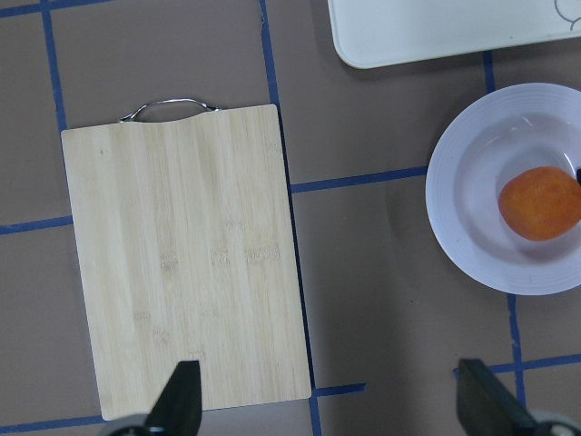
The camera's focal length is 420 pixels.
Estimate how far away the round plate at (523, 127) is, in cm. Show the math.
Physical span: about 21.6 cm
Opposite edges: (503, 89), (503, 291)
Apparent span = 291 - 89 = 202 px
Depth = focal length * physical span / apparent span = 420 * 21.6 / 202 = 44.9 cm
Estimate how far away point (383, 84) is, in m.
0.474
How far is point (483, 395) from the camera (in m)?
0.126
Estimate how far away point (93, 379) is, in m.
0.494
